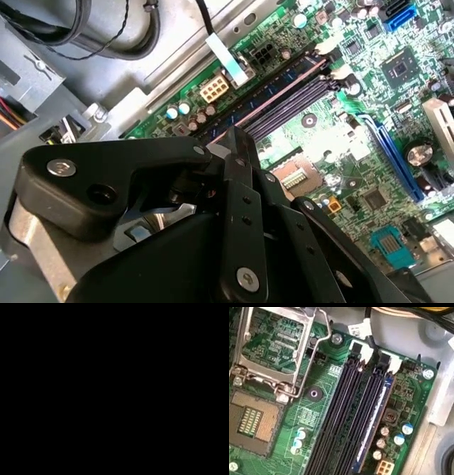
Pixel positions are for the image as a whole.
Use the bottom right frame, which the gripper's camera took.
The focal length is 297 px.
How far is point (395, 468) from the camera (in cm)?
22.5
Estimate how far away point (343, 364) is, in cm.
21.5
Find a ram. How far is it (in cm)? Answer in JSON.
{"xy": [378, 404], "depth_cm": 19.7}
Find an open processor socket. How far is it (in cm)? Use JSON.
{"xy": [256, 418], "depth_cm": 22.0}
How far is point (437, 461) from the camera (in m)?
0.241
